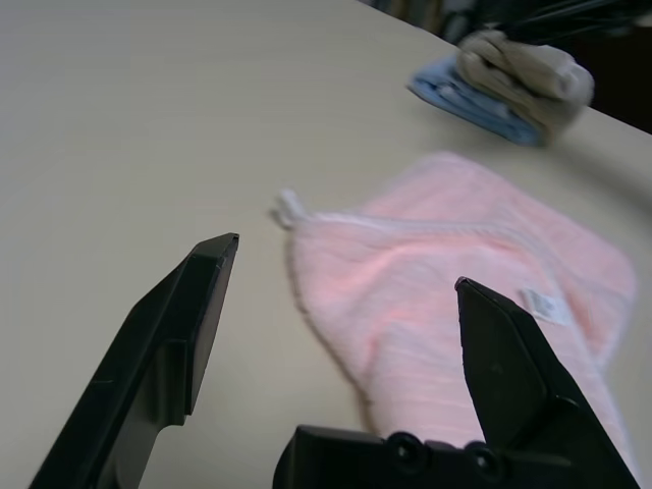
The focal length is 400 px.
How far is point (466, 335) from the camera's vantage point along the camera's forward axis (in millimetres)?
117

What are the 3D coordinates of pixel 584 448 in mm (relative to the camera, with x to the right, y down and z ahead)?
(48, 37, 73)

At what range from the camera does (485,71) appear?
0.47 meters

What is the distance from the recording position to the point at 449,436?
0.679 feet

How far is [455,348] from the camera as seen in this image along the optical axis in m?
0.25

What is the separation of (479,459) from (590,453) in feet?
0.09

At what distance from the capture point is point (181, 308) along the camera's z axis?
3.25 inches

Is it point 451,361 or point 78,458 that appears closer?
point 78,458

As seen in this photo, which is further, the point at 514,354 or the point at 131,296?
the point at 131,296

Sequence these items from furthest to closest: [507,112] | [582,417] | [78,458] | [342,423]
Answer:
[507,112] → [342,423] → [582,417] → [78,458]

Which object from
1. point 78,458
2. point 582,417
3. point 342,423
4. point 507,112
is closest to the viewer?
point 78,458

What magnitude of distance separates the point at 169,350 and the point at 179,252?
214mm

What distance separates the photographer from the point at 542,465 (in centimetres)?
6.1

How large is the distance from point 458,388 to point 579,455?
0.528ft

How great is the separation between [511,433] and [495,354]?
19mm

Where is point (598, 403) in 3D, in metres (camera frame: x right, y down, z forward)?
(0.164, 0.094, 0.239)

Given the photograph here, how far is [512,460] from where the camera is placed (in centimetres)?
6.1

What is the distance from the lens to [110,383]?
0.07 m

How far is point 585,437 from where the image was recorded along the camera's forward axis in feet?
0.24

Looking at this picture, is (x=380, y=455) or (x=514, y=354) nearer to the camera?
(x=380, y=455)

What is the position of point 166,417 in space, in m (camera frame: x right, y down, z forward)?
(-0.033, 0.035, 0.083)

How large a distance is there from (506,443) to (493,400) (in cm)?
1.1
